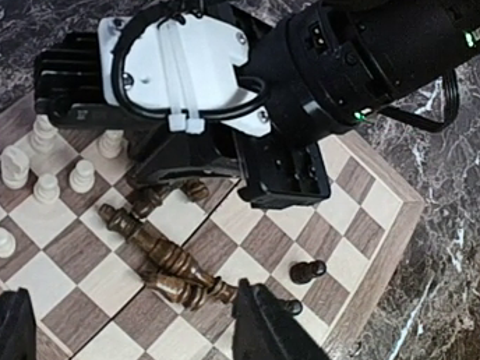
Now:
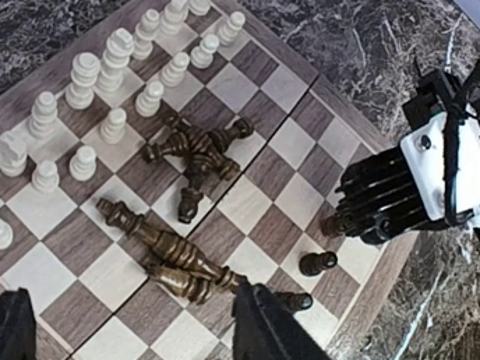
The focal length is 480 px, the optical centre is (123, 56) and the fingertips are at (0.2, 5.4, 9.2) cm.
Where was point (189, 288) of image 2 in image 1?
[183, 294]
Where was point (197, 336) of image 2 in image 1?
[191, 341]
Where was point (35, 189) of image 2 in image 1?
[37, 200]
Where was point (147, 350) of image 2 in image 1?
[143, 354]
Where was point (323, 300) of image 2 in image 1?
[313, 307]
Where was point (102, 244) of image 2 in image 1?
[100, 253]
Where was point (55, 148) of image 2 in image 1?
[55, 162]
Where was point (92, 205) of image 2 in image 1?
[94, 212]
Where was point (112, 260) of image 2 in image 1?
[110, 268]
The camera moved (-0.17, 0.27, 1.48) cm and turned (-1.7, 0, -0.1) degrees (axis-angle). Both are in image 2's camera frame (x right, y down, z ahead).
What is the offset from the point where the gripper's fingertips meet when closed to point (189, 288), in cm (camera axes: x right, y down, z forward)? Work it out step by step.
Match in image 1: (183, 294)
Lens distortion: too large to triangulate
Estimated depth: about 24.2 cm
Right of the camera: about 3.6 cm
Down from the camera: about 12.7 cm
Offset = (right, down, depth) - fingertips = (3.6, 12.7, 24.2) - (0.2, 5.4, 9.2) = (3.4, 7.3, 15.0) cm
Between the fingers? no
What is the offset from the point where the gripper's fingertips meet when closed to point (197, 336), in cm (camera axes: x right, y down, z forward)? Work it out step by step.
Match in image 1: (191, 341)
Lens distortion: too large to triangulate
Estimated depth: about 24.1 cm
Right of the camera: about 4.3 cm
Down from the camera: about 16.1 cm
Offset = (right, down, depth) - fingertips = (4.3, 16.1, 24.1) - (0.2, 5.4, 9.2) = (4.1, 10.7, 14.9) cm
Between the fingers? no
